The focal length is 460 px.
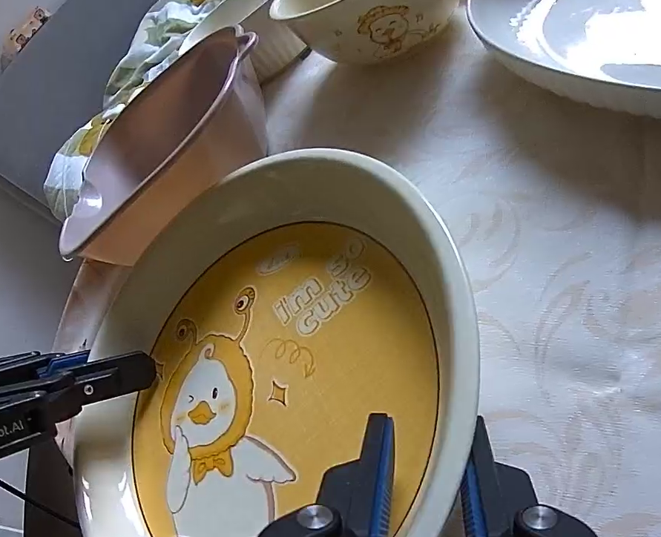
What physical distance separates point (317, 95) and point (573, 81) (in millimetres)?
160

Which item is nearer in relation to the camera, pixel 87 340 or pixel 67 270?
pixel 87 340

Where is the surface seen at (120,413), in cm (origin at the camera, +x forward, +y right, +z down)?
(19.9, -10.6, 6.6)

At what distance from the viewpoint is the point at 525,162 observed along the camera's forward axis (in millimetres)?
153

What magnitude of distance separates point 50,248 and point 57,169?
27.7cm

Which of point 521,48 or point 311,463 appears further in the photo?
point 521,48

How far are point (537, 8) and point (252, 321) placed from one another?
8.21 inches

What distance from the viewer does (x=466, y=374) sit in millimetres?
97

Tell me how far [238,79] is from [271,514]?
7.21 inches

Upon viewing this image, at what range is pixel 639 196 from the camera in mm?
121

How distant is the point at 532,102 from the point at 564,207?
5.7 centimetres

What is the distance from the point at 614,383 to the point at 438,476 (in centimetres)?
5.6

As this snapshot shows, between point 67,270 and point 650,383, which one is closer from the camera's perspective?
point 650,383

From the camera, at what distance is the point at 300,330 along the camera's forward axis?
0.546 feet

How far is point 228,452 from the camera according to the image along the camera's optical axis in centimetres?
15.8

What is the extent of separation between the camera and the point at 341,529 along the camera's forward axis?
0.075m

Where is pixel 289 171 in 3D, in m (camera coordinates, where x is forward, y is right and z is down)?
(0.178, -0.017, -0.038)

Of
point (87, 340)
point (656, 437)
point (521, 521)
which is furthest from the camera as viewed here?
point (87, 340)

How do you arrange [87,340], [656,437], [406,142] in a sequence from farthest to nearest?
[87,340] → [406,142] → [656,437]

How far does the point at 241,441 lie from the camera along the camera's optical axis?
0.157 metres

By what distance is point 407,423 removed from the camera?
0.406ft

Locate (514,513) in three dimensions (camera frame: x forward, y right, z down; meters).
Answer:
(0.071, 0.033, 0.046)

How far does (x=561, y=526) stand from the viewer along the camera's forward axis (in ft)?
0.208
